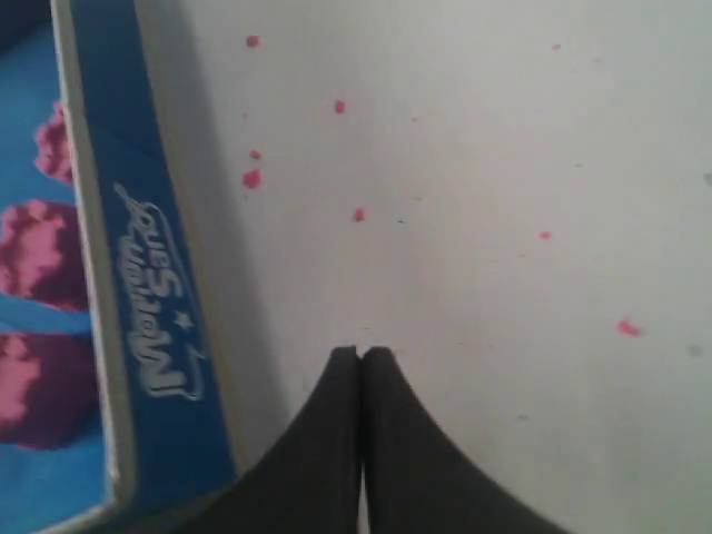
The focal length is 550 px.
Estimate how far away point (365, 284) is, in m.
0.30
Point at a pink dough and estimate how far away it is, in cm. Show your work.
Pixel: (40, 249)
Edge pixels: (43, 201), (43, 303)
Size in the image = 303 - 201 = 102 px
Actual size ≈ 6.0 cm
Distance from the camera = focal length × actual size / size in the image = 550 × 6.0 / 102 = 32.4 cm
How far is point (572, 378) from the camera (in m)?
0.25
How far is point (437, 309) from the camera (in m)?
0.28
